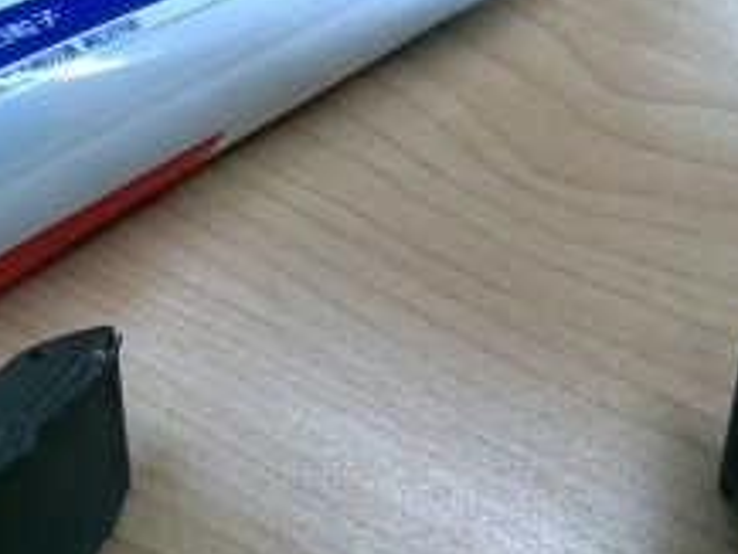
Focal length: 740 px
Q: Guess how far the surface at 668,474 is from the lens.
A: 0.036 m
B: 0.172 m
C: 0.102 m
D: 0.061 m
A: C
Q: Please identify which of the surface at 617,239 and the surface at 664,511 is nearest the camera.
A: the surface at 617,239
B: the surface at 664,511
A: B
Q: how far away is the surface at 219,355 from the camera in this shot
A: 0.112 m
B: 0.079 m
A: A
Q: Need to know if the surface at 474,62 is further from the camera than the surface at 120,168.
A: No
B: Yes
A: B
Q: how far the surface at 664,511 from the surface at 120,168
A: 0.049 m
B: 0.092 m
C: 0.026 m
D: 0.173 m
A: B
